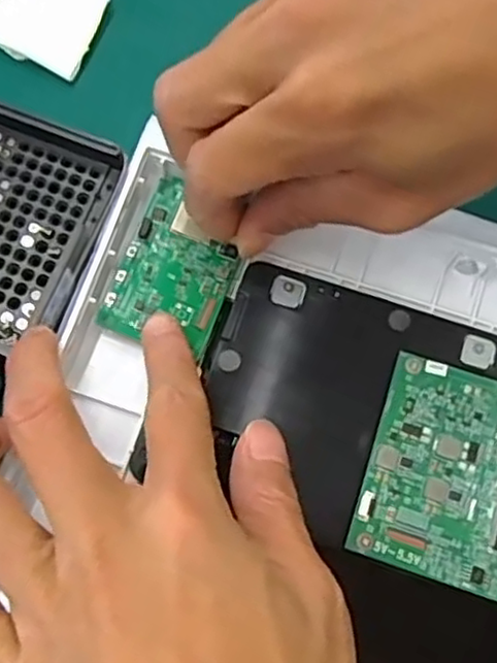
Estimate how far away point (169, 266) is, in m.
0.249
